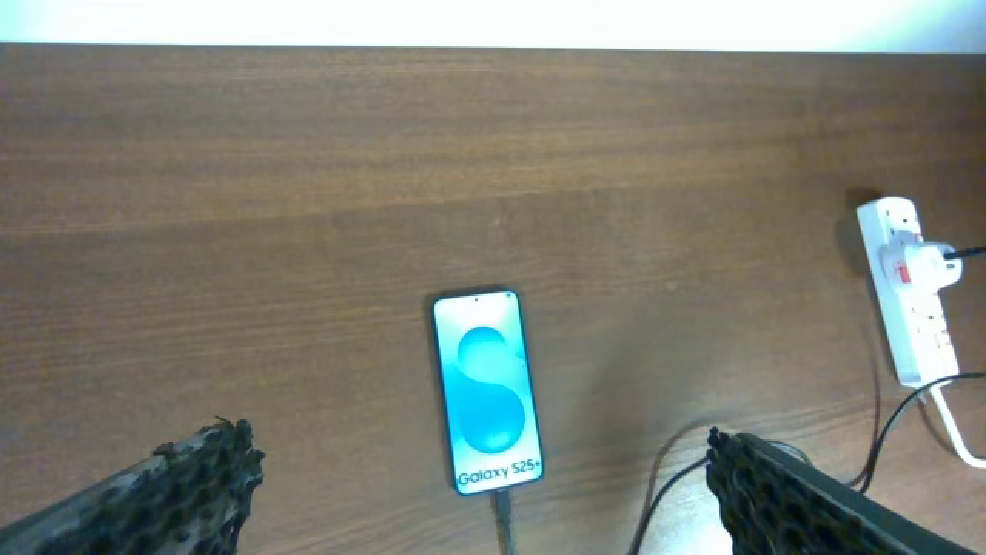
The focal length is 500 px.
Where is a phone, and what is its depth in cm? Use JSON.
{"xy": [490, 413], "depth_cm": 40.8}
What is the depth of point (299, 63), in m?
0.42
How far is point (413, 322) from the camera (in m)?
0.41
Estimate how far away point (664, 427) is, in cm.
45.7
